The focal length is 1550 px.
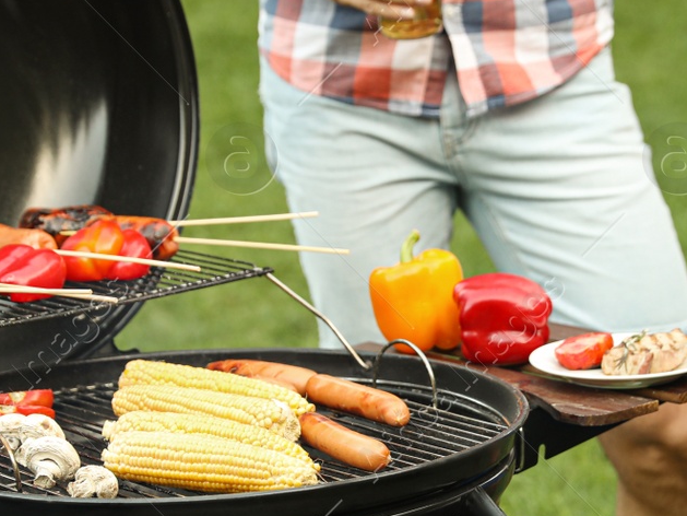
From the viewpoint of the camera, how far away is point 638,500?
290 cm

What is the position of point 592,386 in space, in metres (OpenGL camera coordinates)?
(0.38, -0.20, -2.35)

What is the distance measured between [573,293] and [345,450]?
0.88 m

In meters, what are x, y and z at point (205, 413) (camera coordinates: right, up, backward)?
(-0.19, -0.22, -2.17)

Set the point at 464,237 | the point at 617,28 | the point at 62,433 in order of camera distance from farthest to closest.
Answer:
the point at 617,28 > the point at 464,237 > the point at 62,433

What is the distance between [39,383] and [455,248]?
4.76m

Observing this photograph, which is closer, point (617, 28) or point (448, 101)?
point (448, 101)

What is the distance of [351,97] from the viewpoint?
112 inches

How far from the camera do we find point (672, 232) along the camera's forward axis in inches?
115

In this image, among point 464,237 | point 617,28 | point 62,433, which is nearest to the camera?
point 62,433

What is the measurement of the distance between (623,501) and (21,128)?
1.31 meters

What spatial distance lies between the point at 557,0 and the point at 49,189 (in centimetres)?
98

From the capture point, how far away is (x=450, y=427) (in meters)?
2.27

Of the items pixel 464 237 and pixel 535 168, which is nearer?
pixel 535 168

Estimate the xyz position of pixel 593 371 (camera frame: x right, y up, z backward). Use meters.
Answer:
(0.39, -0.17, -2.38)

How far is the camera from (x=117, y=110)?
2.78 metres

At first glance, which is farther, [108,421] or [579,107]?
[579,107]

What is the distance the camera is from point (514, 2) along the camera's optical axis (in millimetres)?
2849

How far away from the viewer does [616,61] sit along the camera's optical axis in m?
9.98

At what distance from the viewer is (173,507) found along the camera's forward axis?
1810 mm

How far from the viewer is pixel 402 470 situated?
190 centimetres

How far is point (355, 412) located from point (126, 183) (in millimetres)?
683

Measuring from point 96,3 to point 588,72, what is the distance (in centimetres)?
90
